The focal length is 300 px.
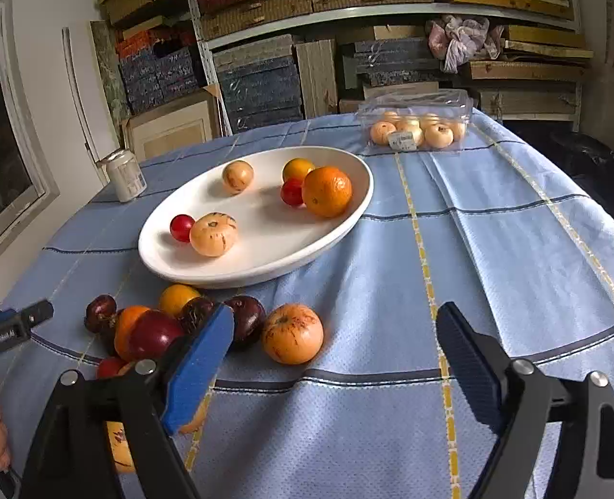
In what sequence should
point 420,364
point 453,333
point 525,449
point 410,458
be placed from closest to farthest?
point 525,449 → point 453,333 → point 410,458 → point 420,364

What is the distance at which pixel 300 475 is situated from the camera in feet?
0.409

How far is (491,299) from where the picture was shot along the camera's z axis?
0.180 metres

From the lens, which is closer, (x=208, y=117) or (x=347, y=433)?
(x=347, y=433)

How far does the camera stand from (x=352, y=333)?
0.621 ft

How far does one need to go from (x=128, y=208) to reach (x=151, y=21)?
1489 mm

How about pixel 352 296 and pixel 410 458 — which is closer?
pixel 410 458

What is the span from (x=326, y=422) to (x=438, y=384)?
0.068 meters

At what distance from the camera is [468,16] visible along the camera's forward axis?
0.873 m

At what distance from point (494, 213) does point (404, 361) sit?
183 millimetres

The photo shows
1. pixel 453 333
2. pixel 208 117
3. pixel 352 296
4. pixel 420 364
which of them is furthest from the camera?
pixel 208 117

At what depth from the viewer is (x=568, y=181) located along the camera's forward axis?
0.250 meters

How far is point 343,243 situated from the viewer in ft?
0.877

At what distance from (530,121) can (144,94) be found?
206.9 centimetres

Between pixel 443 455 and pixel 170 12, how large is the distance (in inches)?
82.01

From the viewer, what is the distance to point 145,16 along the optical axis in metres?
1.134

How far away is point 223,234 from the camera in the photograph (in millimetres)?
260

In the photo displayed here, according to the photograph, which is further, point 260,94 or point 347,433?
point 260,94

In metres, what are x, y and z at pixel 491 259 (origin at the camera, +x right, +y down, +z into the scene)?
(0.149, 0.010, 0.208)

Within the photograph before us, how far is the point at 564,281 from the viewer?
0.165 metres

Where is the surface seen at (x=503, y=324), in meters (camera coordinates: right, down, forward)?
(0.129, 0.053, 0.161)

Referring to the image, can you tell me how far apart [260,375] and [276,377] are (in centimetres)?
1.2

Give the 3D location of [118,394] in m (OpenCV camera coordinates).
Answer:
(-0.052, 0.040, 0.061)
